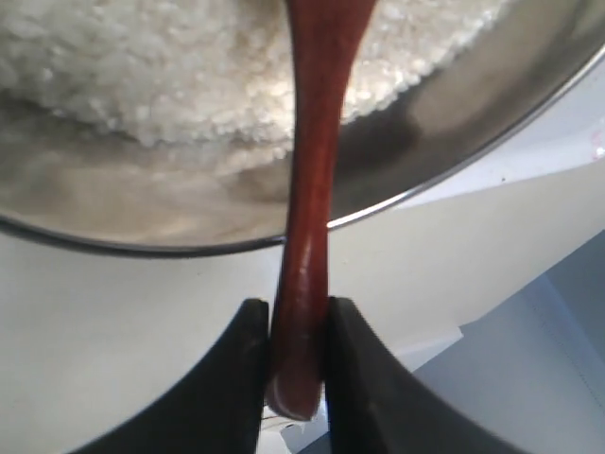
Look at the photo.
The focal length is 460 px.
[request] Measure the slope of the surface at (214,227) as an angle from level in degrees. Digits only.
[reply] 87
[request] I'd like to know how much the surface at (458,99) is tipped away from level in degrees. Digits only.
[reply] 82
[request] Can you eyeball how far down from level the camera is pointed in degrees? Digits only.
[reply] 27
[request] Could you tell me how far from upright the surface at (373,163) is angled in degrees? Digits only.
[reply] 8
